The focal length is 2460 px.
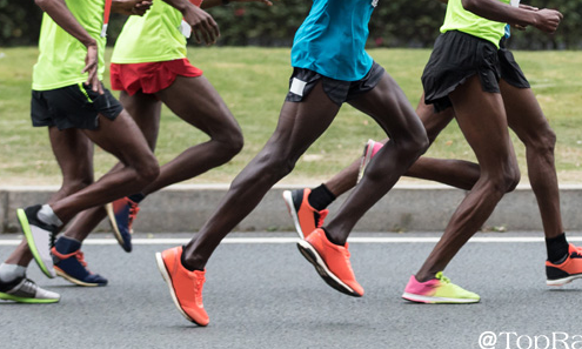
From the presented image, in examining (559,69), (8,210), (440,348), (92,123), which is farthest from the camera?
(559,69)

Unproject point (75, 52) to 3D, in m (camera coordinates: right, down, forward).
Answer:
(-1.01, -0.57, 11.48)

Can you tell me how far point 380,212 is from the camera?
52.4 feet

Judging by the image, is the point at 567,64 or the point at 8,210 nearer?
the point at 8,210

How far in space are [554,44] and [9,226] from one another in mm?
15636

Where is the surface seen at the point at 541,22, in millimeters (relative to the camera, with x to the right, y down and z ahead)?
(1094, -662, 10744)

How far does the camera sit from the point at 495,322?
10.5 m

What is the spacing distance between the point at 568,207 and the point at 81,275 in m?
4.44

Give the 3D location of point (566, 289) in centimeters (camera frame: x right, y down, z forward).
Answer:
(134, 56, 1199)

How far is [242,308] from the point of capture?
37.3 ft

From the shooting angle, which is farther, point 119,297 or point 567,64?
point 567,64

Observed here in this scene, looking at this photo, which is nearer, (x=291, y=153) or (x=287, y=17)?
(x=291, y=153)

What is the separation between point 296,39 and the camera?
422 inches

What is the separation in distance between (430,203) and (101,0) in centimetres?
483

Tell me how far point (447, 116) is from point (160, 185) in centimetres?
164

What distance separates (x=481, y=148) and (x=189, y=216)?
511 cm

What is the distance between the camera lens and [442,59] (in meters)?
11.4

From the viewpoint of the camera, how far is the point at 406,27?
30061mm

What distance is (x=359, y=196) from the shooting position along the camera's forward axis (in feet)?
35.6

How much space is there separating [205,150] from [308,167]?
6.04 m

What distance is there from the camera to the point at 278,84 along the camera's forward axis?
24.8 meters

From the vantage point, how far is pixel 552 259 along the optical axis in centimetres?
1193

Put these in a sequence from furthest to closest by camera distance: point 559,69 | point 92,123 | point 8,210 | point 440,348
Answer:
point 559,69 > point 8,210 > point 92,123 > point 440,348
